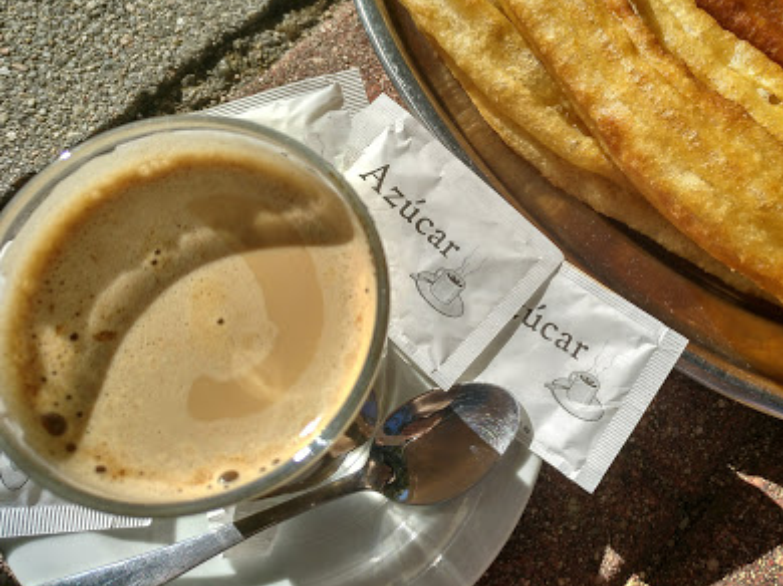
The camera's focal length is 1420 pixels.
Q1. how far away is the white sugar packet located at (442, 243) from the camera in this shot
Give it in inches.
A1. Approximately 14.5 inches.

